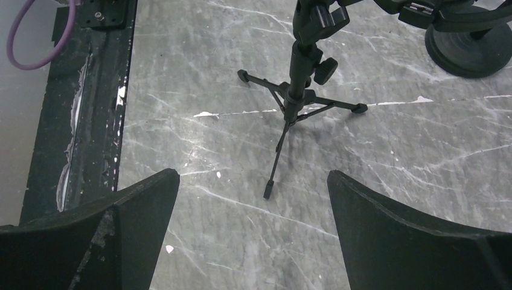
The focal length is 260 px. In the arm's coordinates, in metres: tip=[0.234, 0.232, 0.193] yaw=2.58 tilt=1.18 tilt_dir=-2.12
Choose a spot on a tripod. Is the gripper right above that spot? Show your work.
Tripod: pixel (317, 22)
Going straight down, the gripper lands at: (261, 204)
Offset right in the picture ≈ 0.039 m
Offset up in the picture ≈ 0.083 m
Picture right, in the arm's axes = (cos(yaw), sin(yaw)) = (cos(2.58), sin(2.58)) = (-0.846, 0.533)
Picture up, in the arm's axes = (-sin(yaw), cos(yaw)) = (-0.533, -0.846)
Move = offset right × picture right + offset up × picture up = 0.039 × (-0.846, 0.533) + 0.083 × (-0.533, -0.846) = (-0.077, -0.049) m
Target = tip + move = (0.234, 0.232) + (-0.077, -0.049) = (0.157, 0.183) m
Distance to move = √((-0.077)² + (-0.049)²) = 0.091 m
Lined up (within 0.02 m)? 0.091 ≥ 0.02, so no
